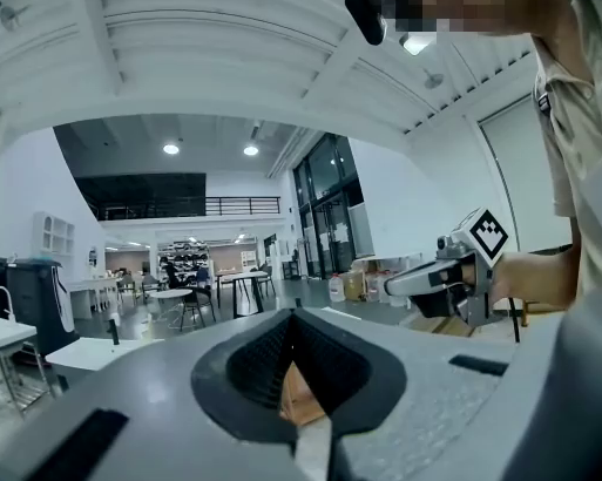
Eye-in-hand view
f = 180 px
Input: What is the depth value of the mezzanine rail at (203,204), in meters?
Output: 6.667 m
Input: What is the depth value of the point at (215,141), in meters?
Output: 6.175 m
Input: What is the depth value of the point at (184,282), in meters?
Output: 5.764 m
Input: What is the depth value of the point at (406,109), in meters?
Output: 1.856 m
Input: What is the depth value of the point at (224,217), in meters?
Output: 6.483 m
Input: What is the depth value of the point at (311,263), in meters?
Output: 6.640 m
